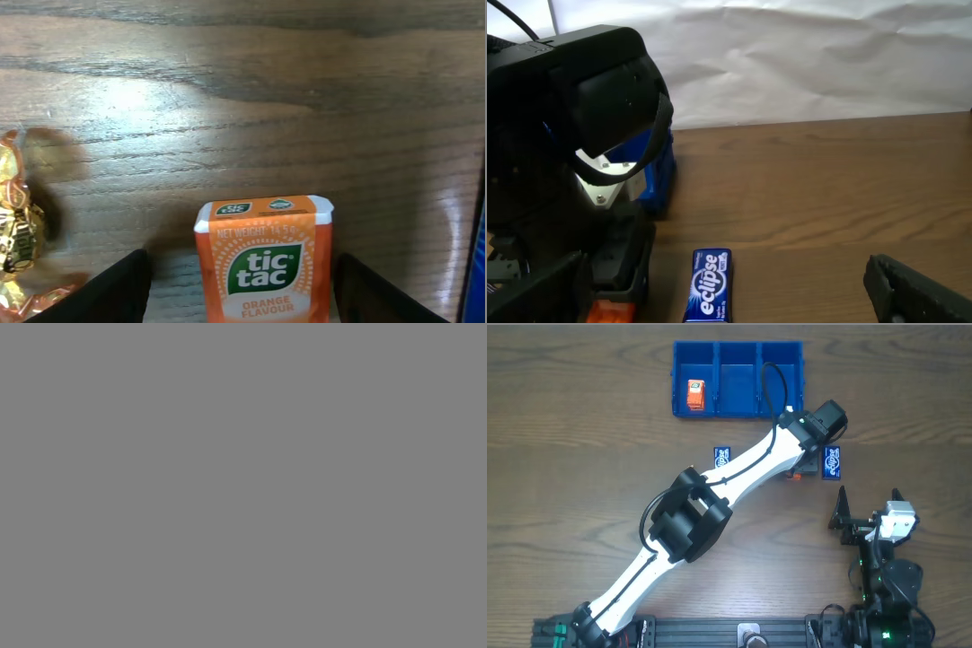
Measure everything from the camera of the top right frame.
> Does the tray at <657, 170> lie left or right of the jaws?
Going by the photo, left.
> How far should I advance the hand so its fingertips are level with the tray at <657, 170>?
Close to 24.3 centimeters.
